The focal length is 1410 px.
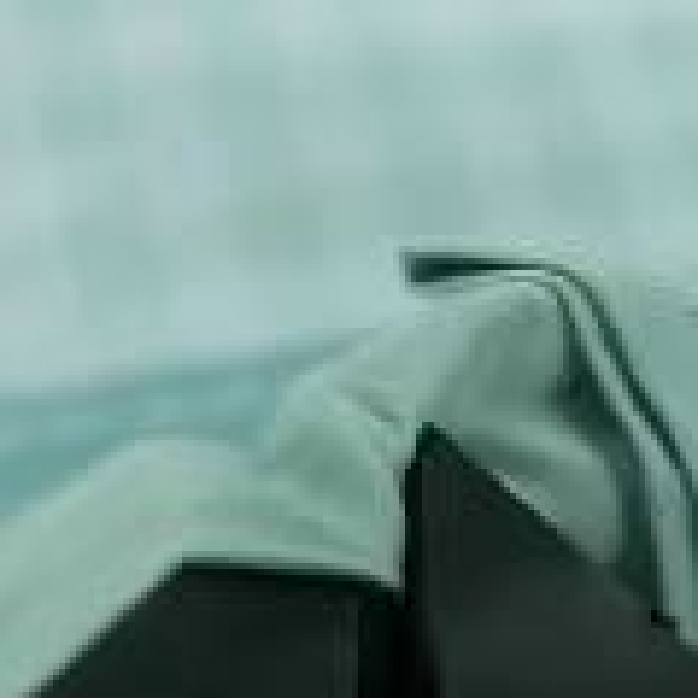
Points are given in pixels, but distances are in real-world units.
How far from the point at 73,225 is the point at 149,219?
0.034 metres

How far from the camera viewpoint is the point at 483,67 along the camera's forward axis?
706 millimetres

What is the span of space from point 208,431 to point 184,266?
0.078 metres

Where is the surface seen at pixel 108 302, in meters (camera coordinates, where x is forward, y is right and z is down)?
(0.620, -0.104, -0.021)

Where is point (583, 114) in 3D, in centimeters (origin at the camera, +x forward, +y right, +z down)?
(70.5, 11.9, -11.9)

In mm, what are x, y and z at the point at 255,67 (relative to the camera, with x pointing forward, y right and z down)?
(683, -46, -137)

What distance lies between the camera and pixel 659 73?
2.373 ft

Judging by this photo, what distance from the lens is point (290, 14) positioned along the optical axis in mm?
698

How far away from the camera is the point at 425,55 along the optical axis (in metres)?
0.702

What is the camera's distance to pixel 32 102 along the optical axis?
65.3cm

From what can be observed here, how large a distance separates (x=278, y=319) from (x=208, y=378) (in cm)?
4.2

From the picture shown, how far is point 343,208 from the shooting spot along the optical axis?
0.659 meters

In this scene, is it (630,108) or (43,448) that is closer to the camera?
(43,448)

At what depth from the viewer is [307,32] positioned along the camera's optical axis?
0.696 meters

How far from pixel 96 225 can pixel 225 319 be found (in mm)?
72

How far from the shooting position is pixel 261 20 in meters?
0.694

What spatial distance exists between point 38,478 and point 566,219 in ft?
0.903

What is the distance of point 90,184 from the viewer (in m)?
0.641
